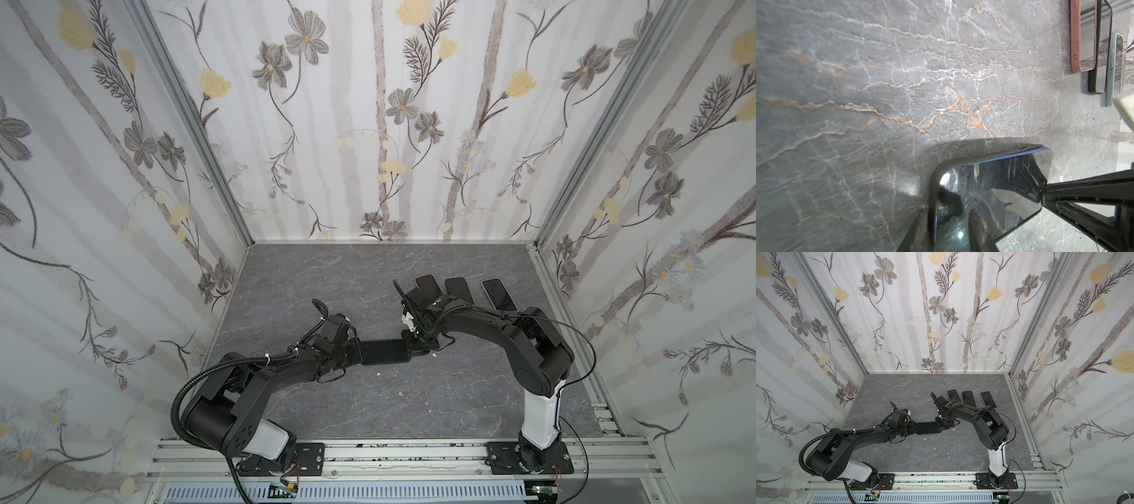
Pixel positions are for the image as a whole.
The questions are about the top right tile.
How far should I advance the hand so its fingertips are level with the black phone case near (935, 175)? Around 1.3 cm.
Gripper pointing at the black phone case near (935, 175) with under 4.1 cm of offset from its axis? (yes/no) Yes.
